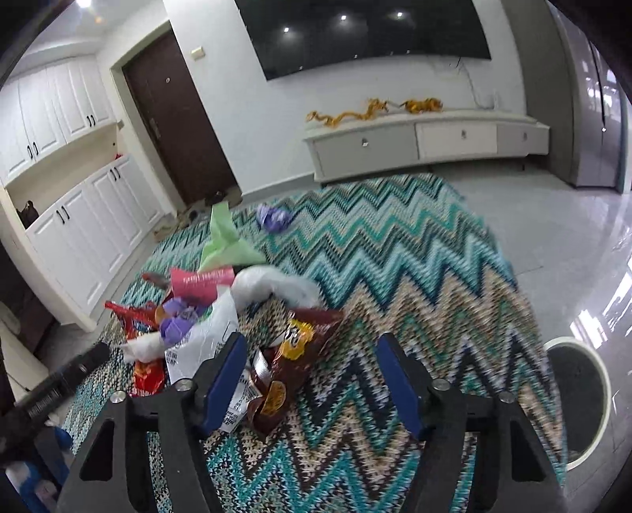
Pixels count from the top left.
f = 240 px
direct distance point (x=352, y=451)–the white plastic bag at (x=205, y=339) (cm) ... 12.8
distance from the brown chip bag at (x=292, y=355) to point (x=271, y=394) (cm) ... 2.9
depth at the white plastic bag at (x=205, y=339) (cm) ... 16.3
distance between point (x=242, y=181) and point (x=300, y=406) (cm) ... 178.7
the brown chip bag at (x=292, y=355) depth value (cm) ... 15.1
